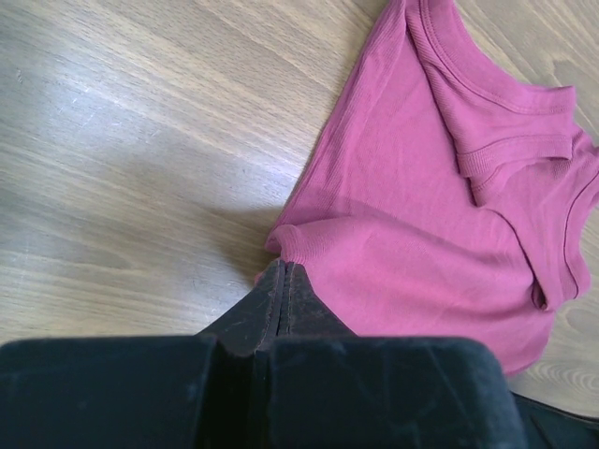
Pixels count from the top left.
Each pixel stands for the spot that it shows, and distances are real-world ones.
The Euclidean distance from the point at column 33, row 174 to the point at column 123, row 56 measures 7.5 centimetres.
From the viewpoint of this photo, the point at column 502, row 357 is 37.0 centimetres away.
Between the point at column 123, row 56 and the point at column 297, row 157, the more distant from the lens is the point at column 297, row 157.
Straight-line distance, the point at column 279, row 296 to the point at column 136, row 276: 13.7 centimetres.
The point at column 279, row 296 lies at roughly 10.4 centimetres from the camera.
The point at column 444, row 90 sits 26.9 centimetres from the camera.
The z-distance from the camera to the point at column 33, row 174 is 17.9 centimetres.
